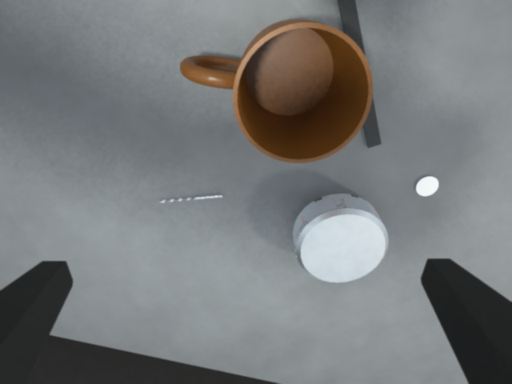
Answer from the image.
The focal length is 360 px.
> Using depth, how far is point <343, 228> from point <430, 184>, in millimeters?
95
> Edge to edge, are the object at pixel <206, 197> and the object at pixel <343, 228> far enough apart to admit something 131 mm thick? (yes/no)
No.
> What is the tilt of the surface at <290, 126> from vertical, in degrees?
4
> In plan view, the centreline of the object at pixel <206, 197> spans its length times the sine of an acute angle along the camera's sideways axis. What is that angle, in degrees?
86
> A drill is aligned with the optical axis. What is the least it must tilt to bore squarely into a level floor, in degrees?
29
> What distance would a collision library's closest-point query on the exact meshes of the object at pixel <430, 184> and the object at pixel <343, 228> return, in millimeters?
41
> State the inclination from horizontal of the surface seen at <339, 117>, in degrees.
88
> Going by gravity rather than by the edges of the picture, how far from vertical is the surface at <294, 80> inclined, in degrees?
90
